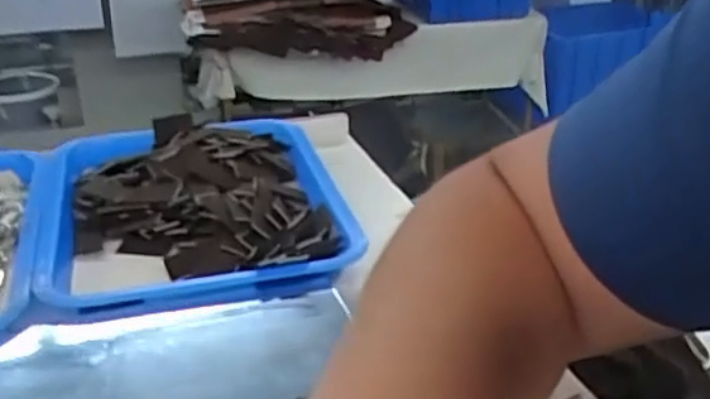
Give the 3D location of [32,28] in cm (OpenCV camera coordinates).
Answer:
(-96.2, -51.1, 234.4)

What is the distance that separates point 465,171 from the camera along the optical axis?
1.365 ft

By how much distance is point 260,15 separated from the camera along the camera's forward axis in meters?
2.188

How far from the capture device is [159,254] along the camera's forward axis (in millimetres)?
585

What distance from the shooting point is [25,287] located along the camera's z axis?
20.66 inches

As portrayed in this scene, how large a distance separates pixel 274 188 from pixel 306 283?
0.139 m

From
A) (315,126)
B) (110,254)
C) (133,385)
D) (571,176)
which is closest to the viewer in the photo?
(571,176)

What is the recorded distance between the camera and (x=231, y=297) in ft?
1.682

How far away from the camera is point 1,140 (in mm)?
2531

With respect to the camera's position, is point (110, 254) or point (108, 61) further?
point (108, 61)

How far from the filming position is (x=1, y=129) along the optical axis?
2.552m

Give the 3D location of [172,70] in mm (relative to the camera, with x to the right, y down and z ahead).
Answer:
(-607, -432, 2607)

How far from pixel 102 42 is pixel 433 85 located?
3.397 ft

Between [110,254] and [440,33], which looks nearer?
[110,254]

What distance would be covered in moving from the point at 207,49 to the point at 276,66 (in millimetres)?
197

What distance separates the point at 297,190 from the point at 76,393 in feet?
0.913

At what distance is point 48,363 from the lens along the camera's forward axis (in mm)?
439

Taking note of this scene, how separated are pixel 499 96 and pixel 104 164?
1971mm

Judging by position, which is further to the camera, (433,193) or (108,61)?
(108,61)

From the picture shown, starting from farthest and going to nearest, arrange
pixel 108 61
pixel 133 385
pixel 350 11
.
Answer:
pixel 108 61, pixel 350 11, pixel 133 385

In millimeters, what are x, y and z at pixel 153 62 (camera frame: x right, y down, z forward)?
(-652, -444, 2537)

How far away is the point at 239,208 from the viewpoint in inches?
24.01

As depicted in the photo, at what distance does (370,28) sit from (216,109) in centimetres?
71.2
